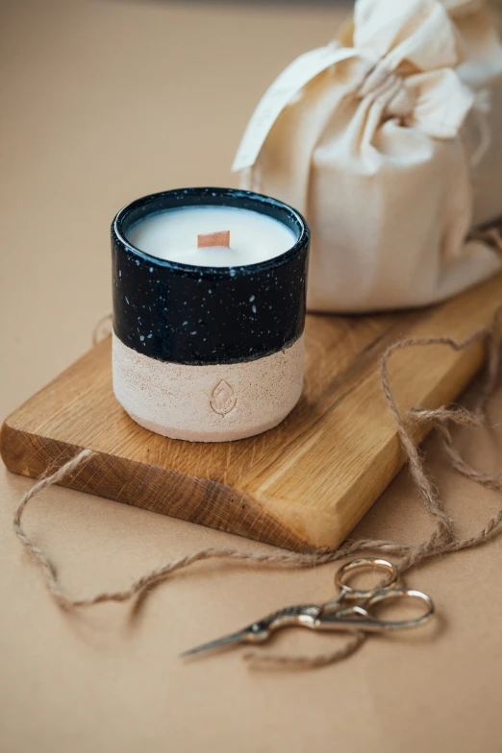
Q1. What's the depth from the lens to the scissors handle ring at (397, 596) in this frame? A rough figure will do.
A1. That's 23 inches.

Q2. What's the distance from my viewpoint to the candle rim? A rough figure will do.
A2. Somewhere near 26 inches.

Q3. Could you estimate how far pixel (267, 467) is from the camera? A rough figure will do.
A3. 24 inches, roughly.

